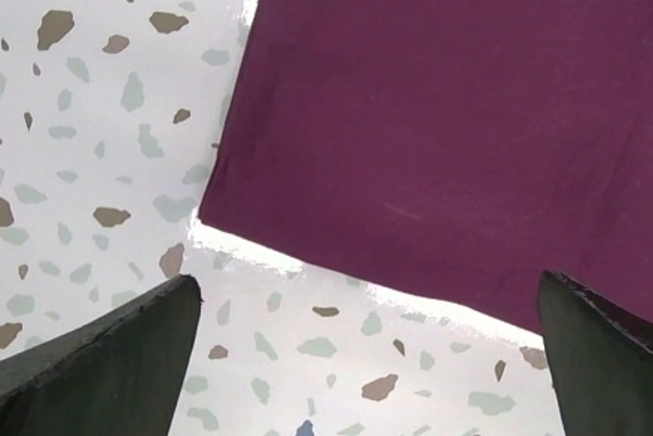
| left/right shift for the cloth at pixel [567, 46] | Right: 93 millimetres |
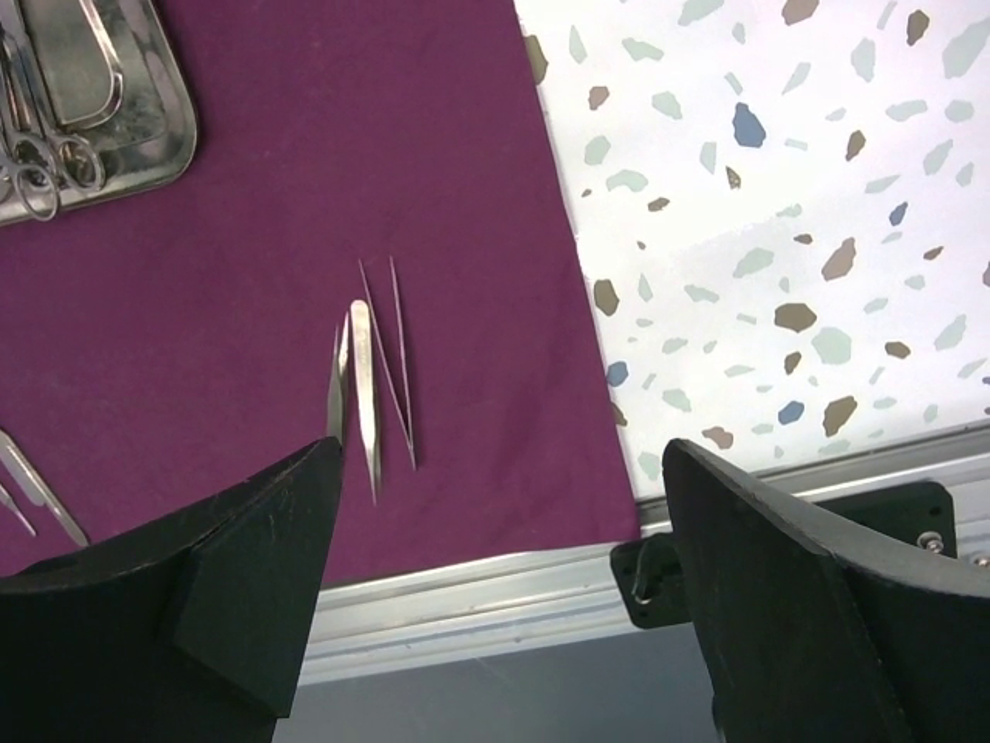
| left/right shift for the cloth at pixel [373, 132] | Left: 64 millimetres |
